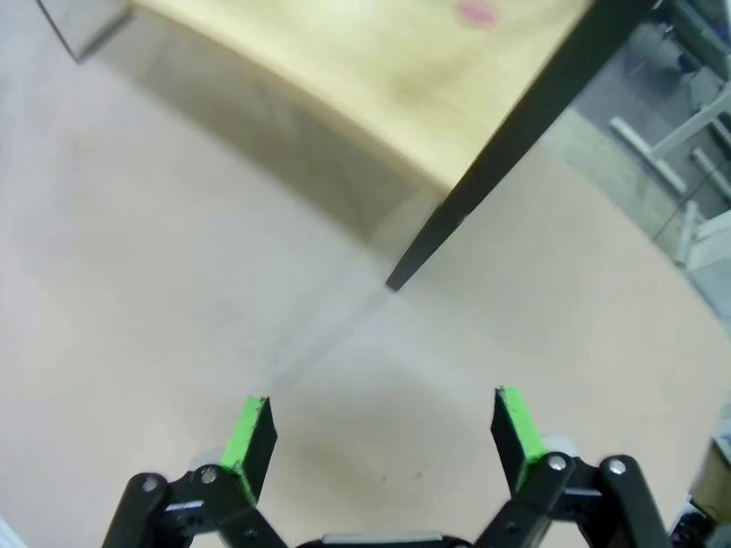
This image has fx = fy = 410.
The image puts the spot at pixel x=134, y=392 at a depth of 269 mm.
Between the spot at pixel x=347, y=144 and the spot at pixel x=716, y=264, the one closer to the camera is the spot at pixel x=347, y=144.
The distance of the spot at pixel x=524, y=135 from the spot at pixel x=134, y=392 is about 302 mm.
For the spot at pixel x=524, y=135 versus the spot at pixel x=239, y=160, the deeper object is the spot at pixel x=239, y=160.
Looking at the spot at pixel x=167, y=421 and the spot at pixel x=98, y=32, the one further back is the spot at pixel x=98, y=32.
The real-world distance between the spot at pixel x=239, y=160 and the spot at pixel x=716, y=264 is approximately 1664 mm.
